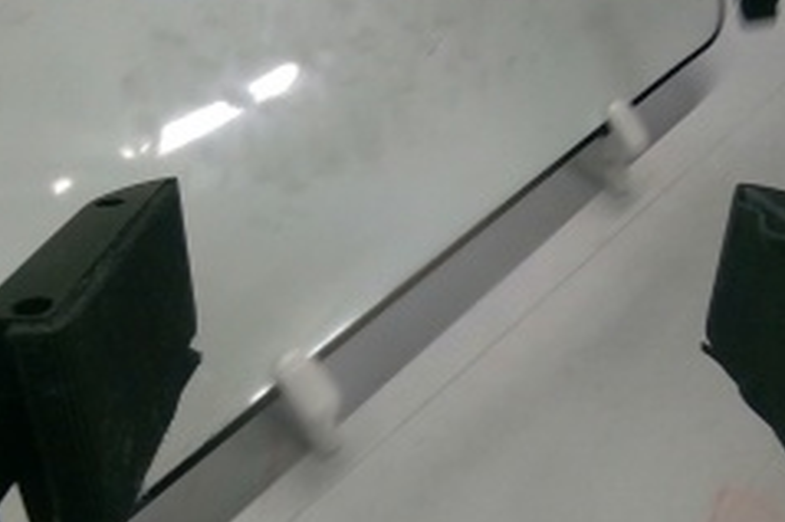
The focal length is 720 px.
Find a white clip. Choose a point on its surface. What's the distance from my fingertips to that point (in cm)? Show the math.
Where the fingertips would meet: pixel (442, 261), depth ≈ 10.8 cm
White clip: pixel (307, 382), depth ≈ 20.2 cm
Forward = object depth − fingertip depth = 20.2 − 10.8 = 9.4 cm
Right of the fingertips ≈ -3.4 cm
Down from the fingertips ≈ 3.0 cm
Straight-line distance = √(forward² + right² + down²) = √(9.4² + (-3.4)² + 3.0²) = 10.4 cm
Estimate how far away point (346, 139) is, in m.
0.22
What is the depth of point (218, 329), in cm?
19.6
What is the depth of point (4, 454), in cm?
7.2
